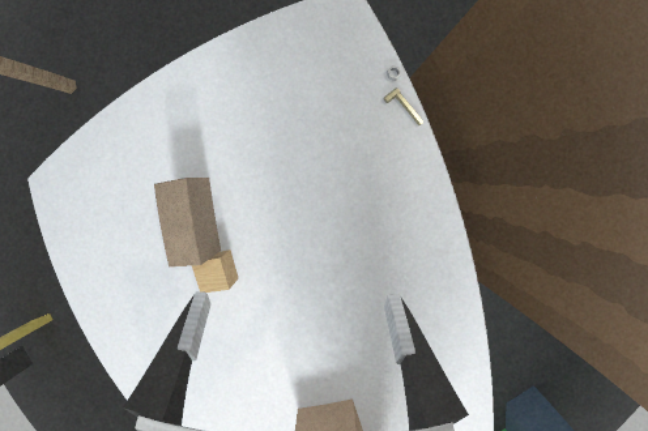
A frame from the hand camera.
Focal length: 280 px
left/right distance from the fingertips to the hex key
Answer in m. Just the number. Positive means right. +0.096
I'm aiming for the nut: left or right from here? right
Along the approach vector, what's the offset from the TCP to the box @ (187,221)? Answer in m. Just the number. 0.101
